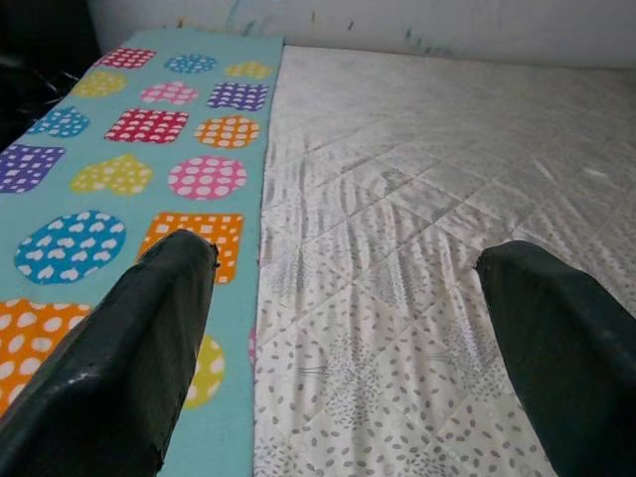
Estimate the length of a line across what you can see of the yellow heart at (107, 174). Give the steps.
True span ≈ 11.9 cm
Endpoints: (77, 174), (151, 174)
Span in pixels = 151 - 77 = 74 px
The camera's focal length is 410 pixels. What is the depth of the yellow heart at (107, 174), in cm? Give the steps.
Distance from the camera = focal length * true span / span in pixels = 410 * 11.9 / 74 = 65.9 cm
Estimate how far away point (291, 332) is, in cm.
48.2
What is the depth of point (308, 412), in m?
0.41
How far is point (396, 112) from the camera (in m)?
0.95
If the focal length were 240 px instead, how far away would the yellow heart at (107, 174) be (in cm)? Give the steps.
Distance from the camera = focal length * true span / span in pixels = 240 * 11.9 / 74 = 38.6 cm
